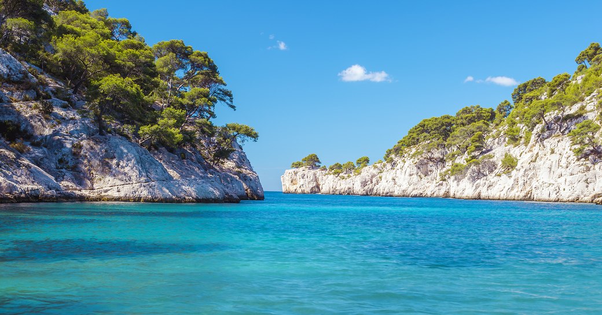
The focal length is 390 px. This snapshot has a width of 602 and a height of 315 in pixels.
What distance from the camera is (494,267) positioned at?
1192cm

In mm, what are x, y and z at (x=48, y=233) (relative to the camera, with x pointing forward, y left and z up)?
(16203, 10598, -3205)

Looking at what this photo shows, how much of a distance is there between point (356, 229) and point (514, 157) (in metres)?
66.2

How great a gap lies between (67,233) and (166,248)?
576 centimetres

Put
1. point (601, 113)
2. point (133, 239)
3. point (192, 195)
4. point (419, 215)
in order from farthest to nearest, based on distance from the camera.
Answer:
point (601, 113)
point (192, 195)
point (419, 215)
point (133, 239)

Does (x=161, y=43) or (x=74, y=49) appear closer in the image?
(x=74, y=49)

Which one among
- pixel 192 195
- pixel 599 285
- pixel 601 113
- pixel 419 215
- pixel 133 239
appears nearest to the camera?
pixel 599 285

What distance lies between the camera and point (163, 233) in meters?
18.4

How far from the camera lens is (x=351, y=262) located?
1241 cm

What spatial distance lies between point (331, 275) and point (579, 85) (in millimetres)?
87886

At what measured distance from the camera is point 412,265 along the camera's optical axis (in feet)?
40.0

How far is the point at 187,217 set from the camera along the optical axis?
91.2ft

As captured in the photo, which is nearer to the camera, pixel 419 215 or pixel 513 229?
pixel 513 229

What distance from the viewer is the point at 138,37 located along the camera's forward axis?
253 ft

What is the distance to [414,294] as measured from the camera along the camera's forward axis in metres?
8.71

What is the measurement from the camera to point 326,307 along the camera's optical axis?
756cm

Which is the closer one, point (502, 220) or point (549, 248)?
point (549, 248)

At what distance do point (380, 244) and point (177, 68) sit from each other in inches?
2163

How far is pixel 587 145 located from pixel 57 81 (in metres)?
72.5

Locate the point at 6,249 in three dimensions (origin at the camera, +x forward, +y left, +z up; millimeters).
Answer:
(12523, 9542, -2984)

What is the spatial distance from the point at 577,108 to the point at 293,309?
80.6m

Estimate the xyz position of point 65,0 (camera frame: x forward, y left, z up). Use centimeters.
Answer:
(6819, 4164, 2769)

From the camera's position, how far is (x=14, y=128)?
3472cm
